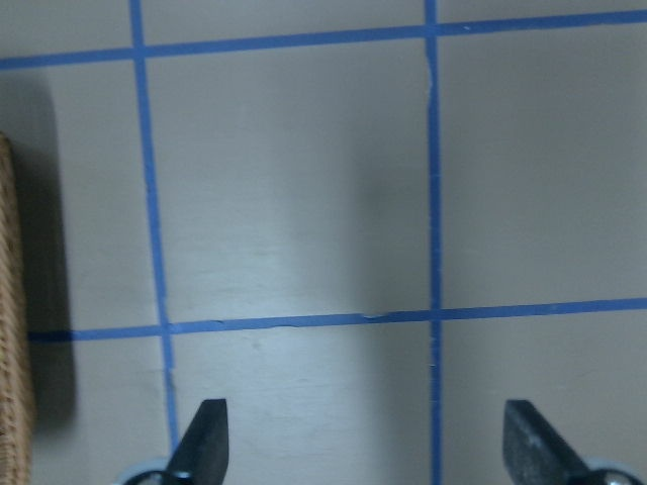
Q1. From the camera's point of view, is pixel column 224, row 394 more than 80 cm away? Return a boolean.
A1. False

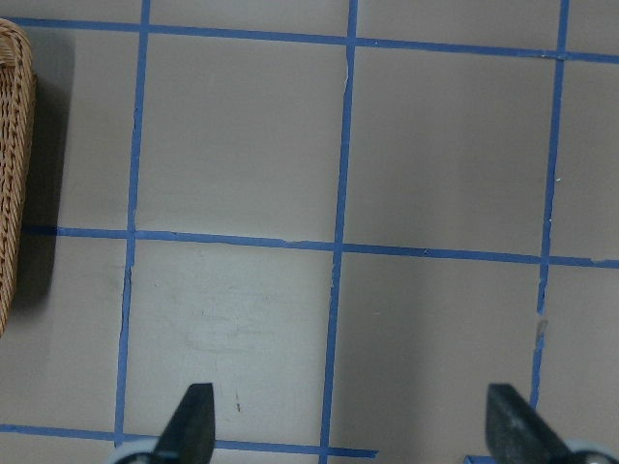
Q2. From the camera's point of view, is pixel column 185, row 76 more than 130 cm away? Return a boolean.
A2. False

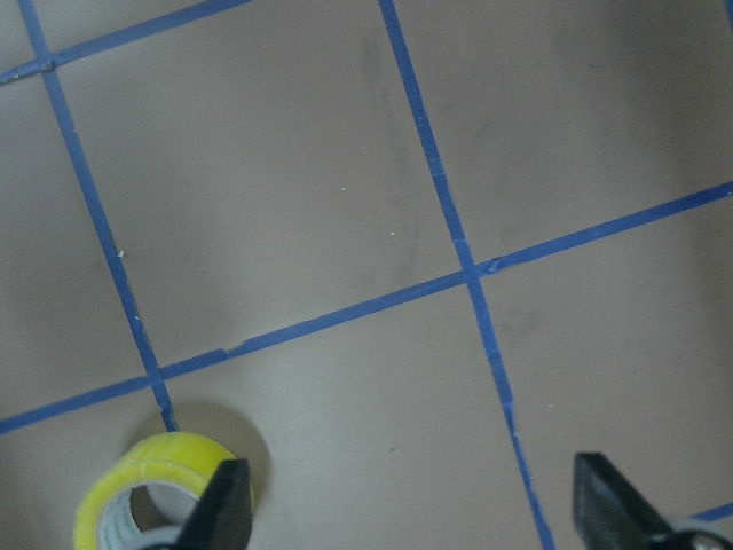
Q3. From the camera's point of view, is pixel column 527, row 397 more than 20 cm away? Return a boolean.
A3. True

